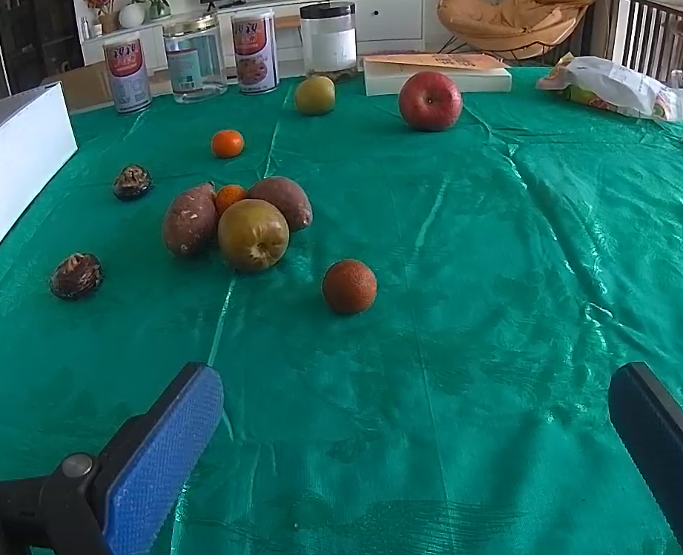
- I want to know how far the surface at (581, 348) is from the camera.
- 0.235 m or so.
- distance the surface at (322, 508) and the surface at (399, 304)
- Approximately 0.136 m.
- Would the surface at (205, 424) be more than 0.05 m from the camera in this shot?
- yep
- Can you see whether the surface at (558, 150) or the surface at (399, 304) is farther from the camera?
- That would be the surface at (558, 150).
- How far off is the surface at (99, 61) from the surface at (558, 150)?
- It comes to 3.224 m.
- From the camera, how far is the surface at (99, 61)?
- Maybe 2.617 m.
